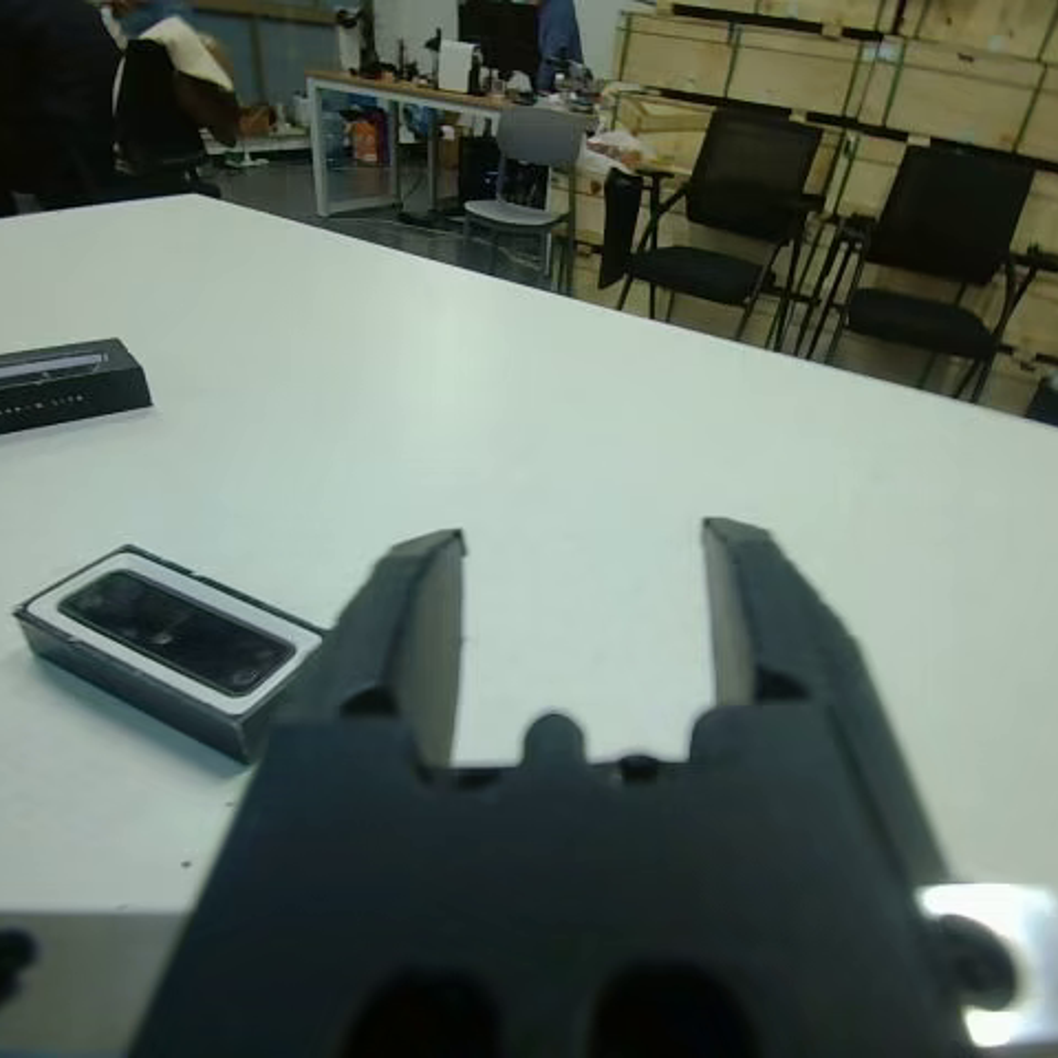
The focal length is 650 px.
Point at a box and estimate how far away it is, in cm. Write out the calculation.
Location: (201, 655)
Edges: (129, 701), (195, 574)
Size in pixels = √((195 − 129)² + (701 − 574)²) = 143 px
Physical size ≈ 5.3 cm
Depth = focal length × physical size ÷ size in pixels = 650 × 5.3 ÷ 143 = 24.1 cm
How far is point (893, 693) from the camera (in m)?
0.28
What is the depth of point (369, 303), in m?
0.60
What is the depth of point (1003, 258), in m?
2.16
